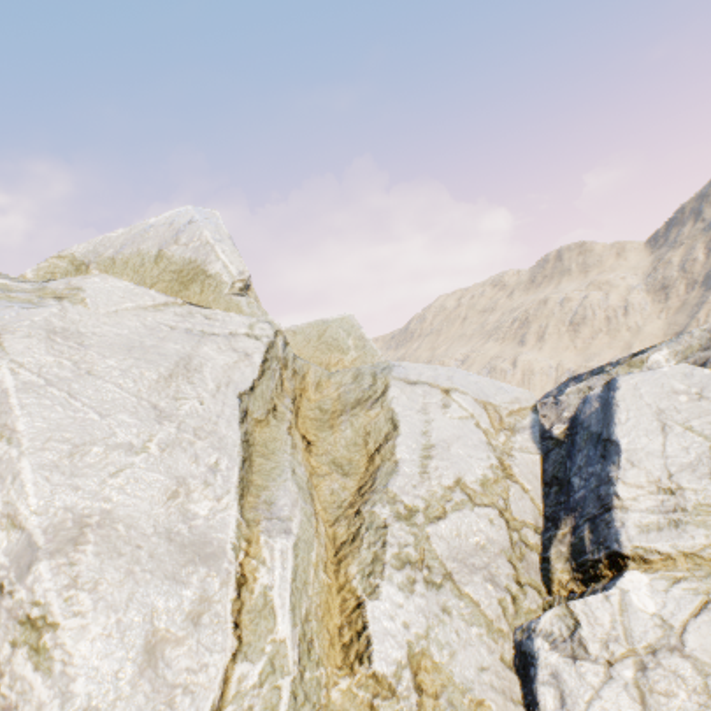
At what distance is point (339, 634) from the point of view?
661 cm

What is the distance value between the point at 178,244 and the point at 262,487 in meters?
5.71

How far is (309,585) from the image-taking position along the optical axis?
6606 mm

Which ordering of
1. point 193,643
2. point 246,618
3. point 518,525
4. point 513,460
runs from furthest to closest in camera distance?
point 513,460 → point 518,525 → point 246,618 → point 193,643

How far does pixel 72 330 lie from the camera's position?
7611 millimetres

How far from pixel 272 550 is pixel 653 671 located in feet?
13.7

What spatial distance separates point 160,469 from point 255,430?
2.05m

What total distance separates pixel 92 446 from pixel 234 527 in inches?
73.3

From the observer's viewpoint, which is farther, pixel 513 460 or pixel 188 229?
pixel 188 229

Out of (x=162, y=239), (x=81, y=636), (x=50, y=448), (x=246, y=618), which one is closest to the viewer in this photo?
(x=81, y=636)

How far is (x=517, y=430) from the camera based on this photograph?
34.9 feet

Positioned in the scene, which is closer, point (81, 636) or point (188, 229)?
point (81, 636)

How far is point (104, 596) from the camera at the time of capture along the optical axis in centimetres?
516

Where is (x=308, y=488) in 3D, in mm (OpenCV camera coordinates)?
(-694, 1896, 8047)

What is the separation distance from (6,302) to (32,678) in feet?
17.7

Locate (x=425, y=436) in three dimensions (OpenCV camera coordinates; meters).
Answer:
(1.13, 1.32, 9.30)

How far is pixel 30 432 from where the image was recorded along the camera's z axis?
20.0ft

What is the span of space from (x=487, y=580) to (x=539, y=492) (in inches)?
90.0

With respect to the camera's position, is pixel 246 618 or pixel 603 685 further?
pixel 603 685

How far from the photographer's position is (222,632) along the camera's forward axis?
541cm

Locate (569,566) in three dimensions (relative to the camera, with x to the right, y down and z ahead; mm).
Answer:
(2948, 2912, 8009)

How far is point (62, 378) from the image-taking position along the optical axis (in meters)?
6.89

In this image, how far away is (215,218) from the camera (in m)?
11.6
